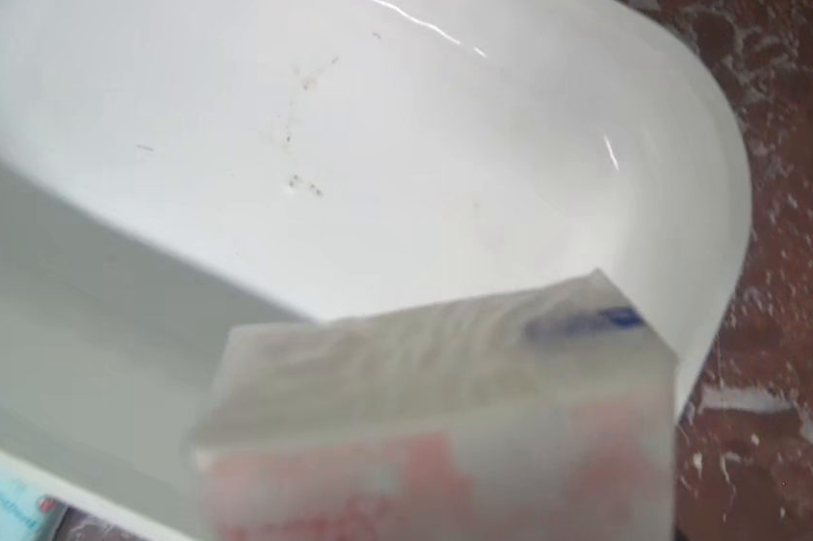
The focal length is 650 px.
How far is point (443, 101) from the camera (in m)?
0.221
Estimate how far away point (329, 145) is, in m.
0.220
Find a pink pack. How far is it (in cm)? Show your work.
Pixel: (437, 455)
Endpoints: (206, 517), (672, 517)
Size in the image = 672 - 206 = 466 px
Actual size: about 4.8 cm
Distance = focal length * actual size / size in the image = 650 * 4.8 / 466 = 6.7 cm
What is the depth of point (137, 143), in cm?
21.8
